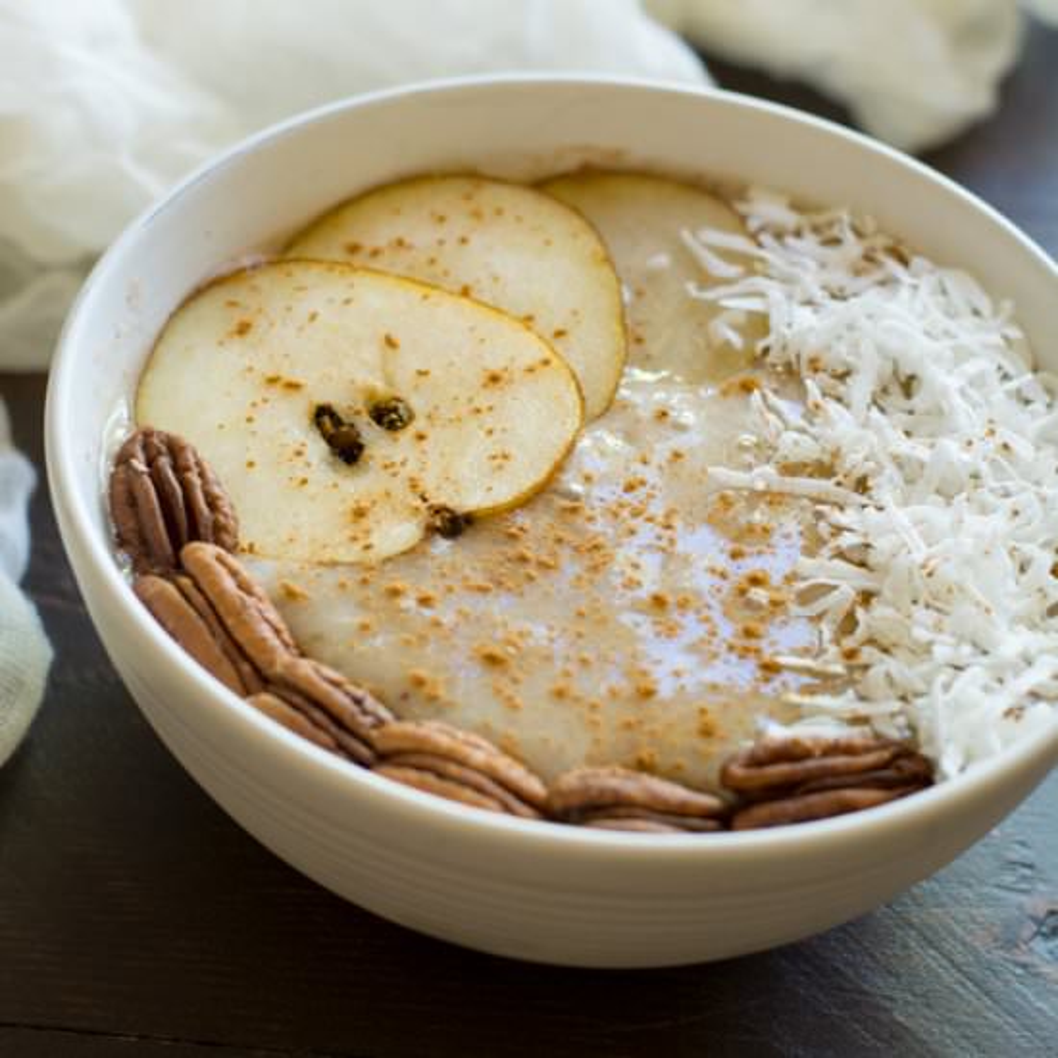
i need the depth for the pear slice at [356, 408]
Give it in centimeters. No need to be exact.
38 cm

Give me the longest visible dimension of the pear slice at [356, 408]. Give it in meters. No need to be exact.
0.07 m

